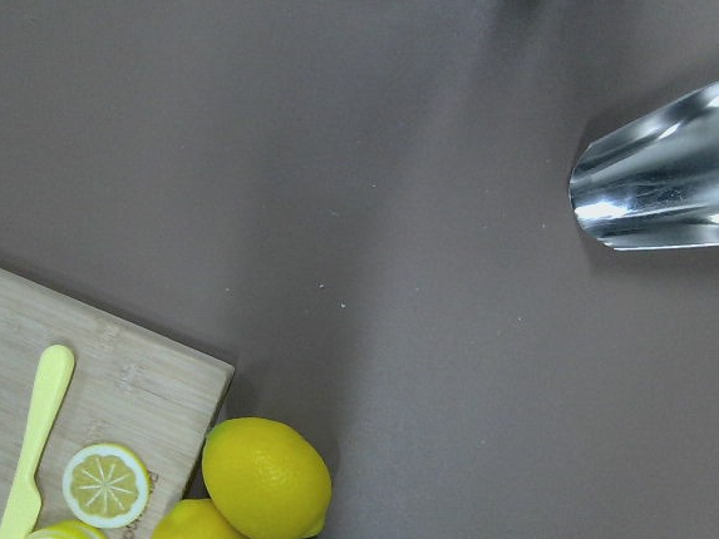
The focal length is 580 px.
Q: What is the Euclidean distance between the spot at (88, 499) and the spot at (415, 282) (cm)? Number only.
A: 27.2
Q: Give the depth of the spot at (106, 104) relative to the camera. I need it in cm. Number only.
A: 41.5
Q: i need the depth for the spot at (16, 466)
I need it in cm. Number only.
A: 41.3
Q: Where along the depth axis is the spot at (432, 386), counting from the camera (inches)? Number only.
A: 15.9
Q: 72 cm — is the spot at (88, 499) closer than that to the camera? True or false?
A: true
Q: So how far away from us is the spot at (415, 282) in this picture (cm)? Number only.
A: 40.3
